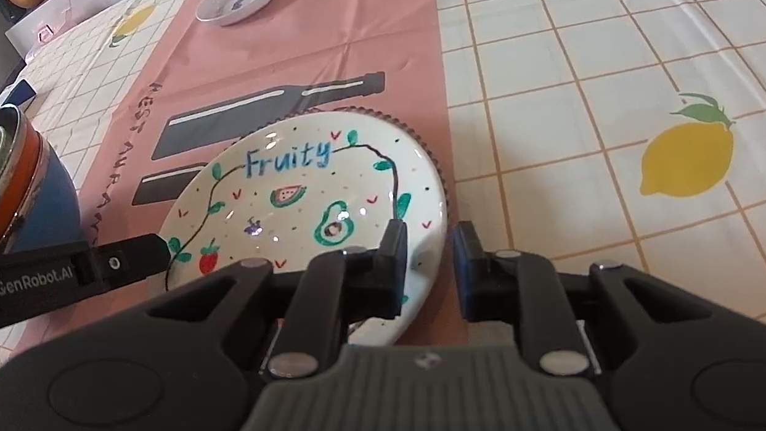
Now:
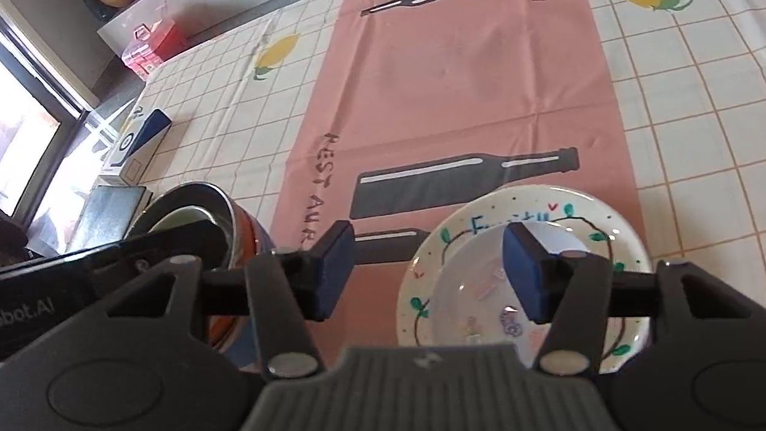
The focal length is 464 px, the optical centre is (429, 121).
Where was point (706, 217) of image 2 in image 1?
[533, 134]
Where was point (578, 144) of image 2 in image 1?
[387, 68]
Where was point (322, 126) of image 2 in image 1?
[151, 78]
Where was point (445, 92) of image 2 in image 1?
[267, 34]
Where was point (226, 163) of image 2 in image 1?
[67, 123]
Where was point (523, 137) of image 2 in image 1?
[330, 66]
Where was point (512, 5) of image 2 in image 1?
out of view
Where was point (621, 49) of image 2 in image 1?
out of view
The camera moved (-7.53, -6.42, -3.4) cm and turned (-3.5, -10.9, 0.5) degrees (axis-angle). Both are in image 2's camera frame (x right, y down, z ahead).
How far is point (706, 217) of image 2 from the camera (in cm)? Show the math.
Match in image 1: (533, 134)
Lens distortion: too large to triangulate
Estimated depth ≈ 23.4 cm
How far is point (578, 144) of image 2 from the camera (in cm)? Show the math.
Match in image 1: (387, 68)
Lens distortion: small
Without the rotation = (387, 68) rotated by (3.5, 10.9, -0.5) degrees = (475, 39)
Shift in y = 39 - 144 = -105 px
Pixels from centre = 39 - 121 = -82 px
Depth = (focal length * move down - pixels from centre * move ahead) / shift = (464 * (-6.42) - (-82) * (-3.4)) / (-105) = (-2978.88 - 278.8) / (-105) = -3257.68 / (-105) = 31.0 cm
